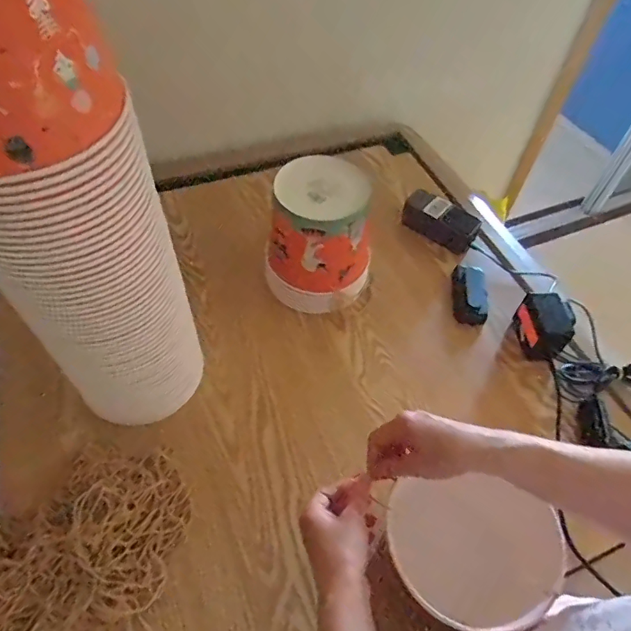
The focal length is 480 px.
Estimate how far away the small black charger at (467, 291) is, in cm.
77.7
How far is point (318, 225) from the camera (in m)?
0.65
